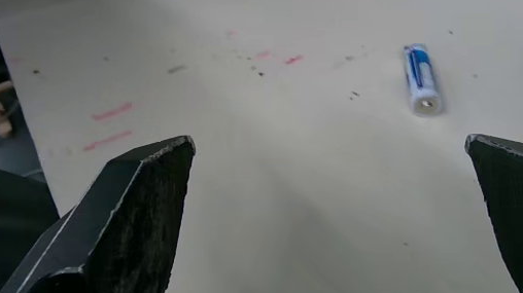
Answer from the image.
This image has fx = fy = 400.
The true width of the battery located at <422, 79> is 12 mm.
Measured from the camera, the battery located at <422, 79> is 192 mm away.
